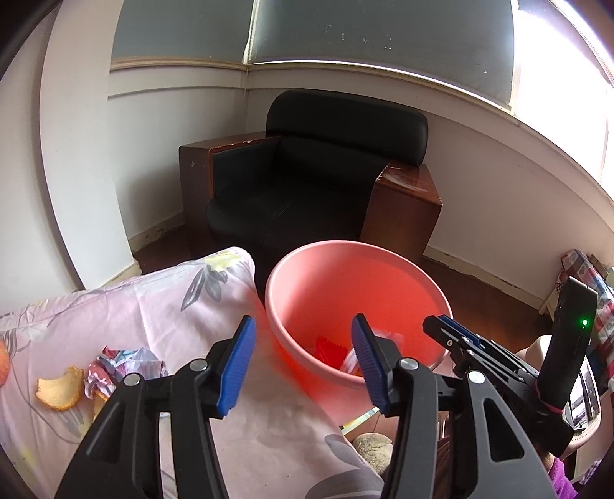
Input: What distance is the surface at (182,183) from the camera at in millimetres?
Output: 815 millimeters.
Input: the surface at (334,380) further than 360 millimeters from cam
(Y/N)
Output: N.
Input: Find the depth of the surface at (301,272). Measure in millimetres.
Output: 315 millimeters.
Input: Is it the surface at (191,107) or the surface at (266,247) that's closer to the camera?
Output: The surface at (266,247).
